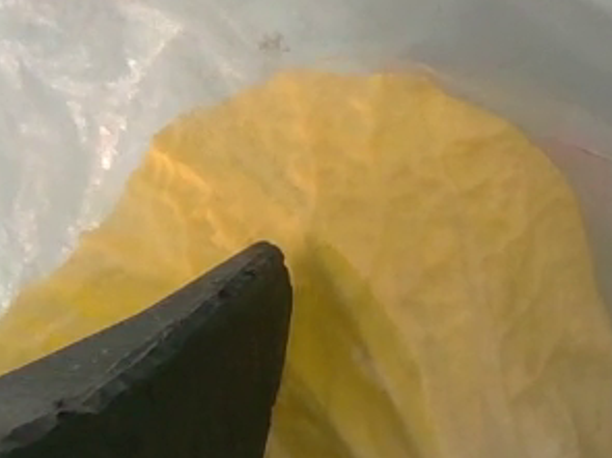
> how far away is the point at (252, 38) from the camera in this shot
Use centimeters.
22.7 cm
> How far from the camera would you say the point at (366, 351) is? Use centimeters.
15.2 cm
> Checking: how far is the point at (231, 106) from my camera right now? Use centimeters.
18.0 cm
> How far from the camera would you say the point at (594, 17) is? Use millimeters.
164 mm
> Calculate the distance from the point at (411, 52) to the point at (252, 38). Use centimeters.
4.9 cm
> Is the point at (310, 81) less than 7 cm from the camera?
no
